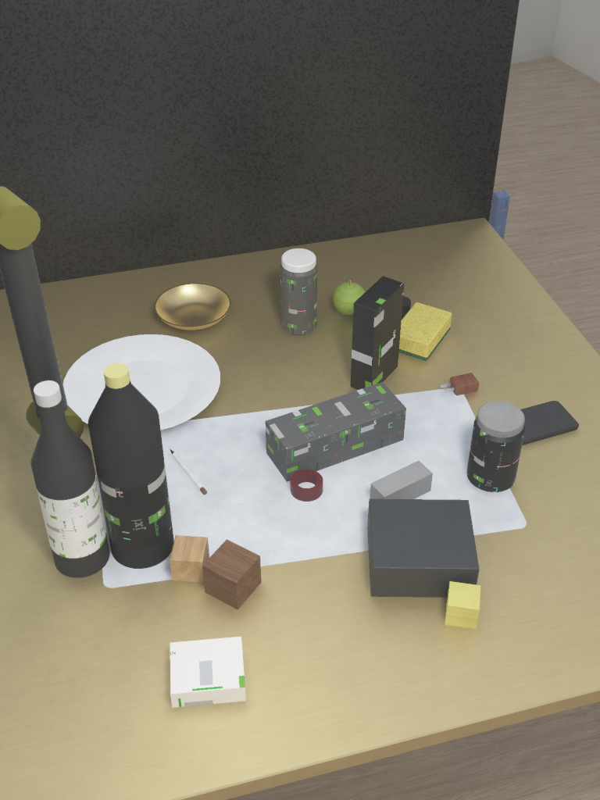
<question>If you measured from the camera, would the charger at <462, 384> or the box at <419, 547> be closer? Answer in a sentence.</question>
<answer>When the charger at <462, 384> and the box at <419, 547> are compared by distance to the camera, the closer is the box.</answer>
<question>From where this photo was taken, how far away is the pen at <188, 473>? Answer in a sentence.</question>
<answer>The picture puts the pen at <188, 473> at a depth of 1.50 m.</answer>
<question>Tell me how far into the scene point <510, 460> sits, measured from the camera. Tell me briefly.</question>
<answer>Looking through the camera, point <510, 460> is about 1.44 m away.</answer>
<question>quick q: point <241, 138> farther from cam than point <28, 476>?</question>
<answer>Yes.</answer>
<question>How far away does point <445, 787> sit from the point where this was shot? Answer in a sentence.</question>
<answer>The estimated depth of point <445, 787> from the camera is 2.08 m.</answer>
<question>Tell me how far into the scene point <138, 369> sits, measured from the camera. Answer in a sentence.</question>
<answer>The estimated depth of point <138, 369> from the camera is 1.70 m.</answer>
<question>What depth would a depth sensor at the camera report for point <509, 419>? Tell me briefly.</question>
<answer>Looking through the camera, point <509, 419> is about 1.42 m away.</answer>
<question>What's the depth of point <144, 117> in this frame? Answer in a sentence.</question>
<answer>In this image, the depth of point <144, 117> is roughly 1.76 m.</answer>
